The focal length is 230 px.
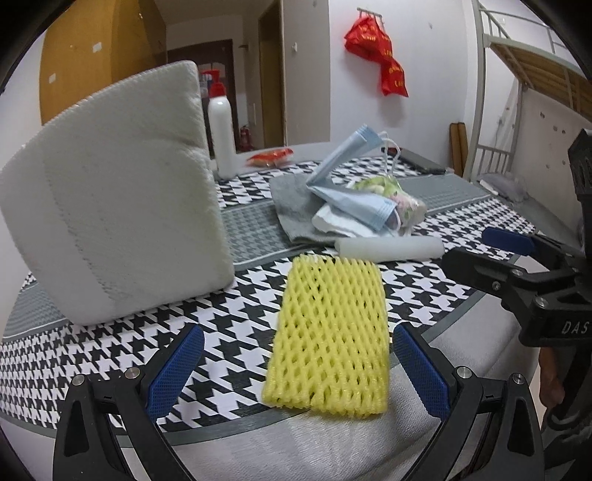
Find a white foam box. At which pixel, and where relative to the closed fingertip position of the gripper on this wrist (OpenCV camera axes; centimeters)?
(111, 207), offset (-10.9, -6.4, -3.2)

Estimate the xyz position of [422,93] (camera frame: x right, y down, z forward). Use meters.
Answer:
(0.990, -1.298, 1.246)

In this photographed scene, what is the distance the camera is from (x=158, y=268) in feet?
0.448

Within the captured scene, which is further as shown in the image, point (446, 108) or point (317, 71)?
point (446, 108)

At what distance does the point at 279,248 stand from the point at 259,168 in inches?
9.83

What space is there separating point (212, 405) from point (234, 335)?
5.1 cm

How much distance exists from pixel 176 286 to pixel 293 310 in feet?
0.289

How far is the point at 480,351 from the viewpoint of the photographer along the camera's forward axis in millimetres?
115

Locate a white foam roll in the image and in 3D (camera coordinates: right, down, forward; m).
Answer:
(389, 248), at (0.081, -0.008, 0.191)

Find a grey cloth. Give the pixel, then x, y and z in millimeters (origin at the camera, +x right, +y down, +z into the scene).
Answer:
(292, 207), at (-5, -52, 234)

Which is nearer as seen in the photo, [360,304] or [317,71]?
[360,304]

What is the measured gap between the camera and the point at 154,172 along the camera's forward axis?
0.101 meters

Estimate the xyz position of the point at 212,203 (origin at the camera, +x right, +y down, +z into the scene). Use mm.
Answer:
(-52, -33, 131)

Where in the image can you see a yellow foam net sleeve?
[329, 333]

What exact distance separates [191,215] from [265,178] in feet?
0.825

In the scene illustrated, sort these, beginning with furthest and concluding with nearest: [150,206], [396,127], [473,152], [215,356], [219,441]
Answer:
[396,127] → [473,152] → [215,356] → [150,206] → [219,441]

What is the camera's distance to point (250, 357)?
131 millimetres

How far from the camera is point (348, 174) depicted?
359 mm

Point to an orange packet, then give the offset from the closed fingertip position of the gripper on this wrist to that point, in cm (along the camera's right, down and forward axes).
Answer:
(270, 156), offset (-5.0, -22.2, 26.2)

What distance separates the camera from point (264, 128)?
2458 millimetres

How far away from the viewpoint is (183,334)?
0.094m

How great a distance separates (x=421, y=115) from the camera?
1.375m
